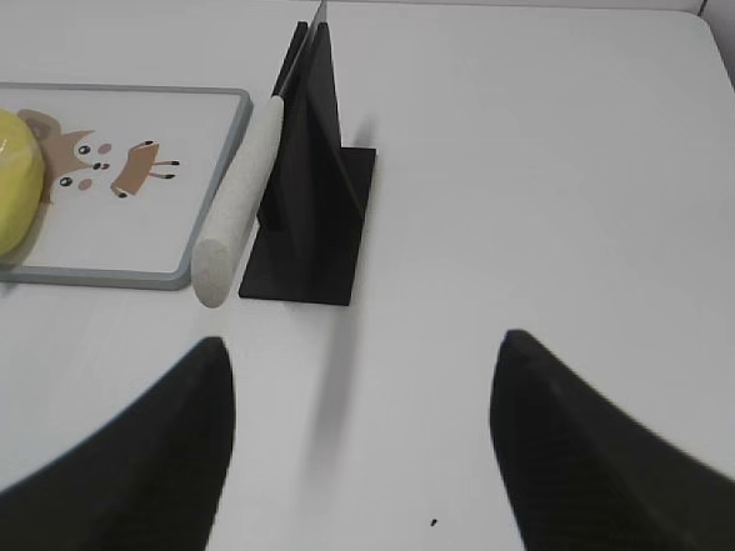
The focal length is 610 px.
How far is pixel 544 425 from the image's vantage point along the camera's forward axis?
0.304 ft

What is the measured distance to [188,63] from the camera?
23.16 inches

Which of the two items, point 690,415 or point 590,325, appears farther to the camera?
point 590,325

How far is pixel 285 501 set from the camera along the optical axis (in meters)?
0.34

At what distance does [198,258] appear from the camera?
0.859 feet

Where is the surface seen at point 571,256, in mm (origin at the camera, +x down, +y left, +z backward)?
(-13, -144, -432)

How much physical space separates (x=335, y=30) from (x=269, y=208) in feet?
1.10

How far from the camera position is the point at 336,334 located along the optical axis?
404mm

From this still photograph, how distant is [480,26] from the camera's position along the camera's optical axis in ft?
1.99

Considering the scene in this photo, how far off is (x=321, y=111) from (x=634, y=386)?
0.27 m

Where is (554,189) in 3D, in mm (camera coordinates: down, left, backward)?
(-66, -144, -470)

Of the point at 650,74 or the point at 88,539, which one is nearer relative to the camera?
the point at 88,539

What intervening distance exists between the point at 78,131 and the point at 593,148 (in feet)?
1.42

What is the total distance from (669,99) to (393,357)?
0.34m

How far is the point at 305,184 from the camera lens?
1.266 ft

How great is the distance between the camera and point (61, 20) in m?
0.64

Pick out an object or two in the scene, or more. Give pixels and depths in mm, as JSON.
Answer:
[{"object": "stand", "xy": [314, 190], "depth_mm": 411}]

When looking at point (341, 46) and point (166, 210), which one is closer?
point (166, 210)
